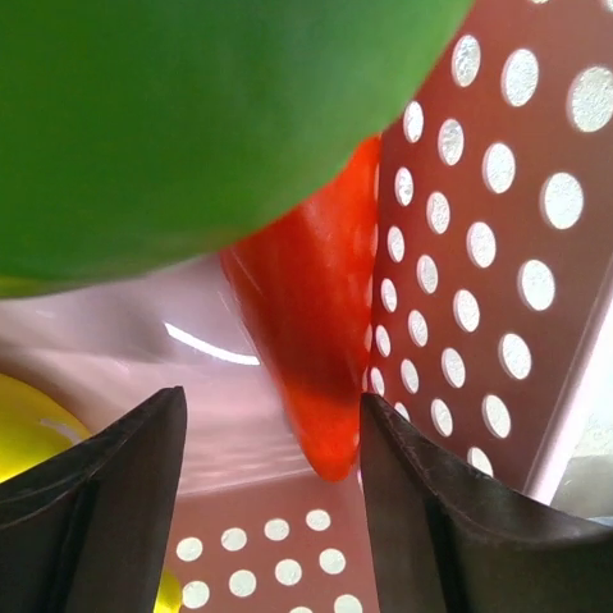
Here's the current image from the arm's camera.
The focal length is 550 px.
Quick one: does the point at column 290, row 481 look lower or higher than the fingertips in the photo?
Lower.
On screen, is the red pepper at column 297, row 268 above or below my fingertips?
Above.
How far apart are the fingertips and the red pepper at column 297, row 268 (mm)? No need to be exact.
About 45 mm.
